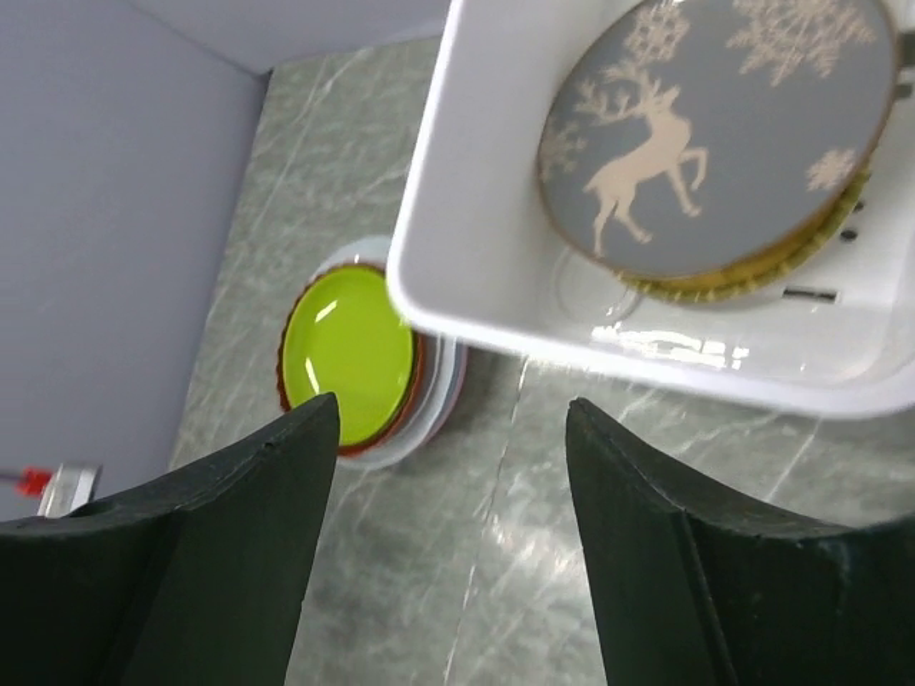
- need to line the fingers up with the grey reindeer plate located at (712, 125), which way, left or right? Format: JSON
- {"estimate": "right"}
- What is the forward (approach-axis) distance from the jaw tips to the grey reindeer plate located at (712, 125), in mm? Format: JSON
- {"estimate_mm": 250}
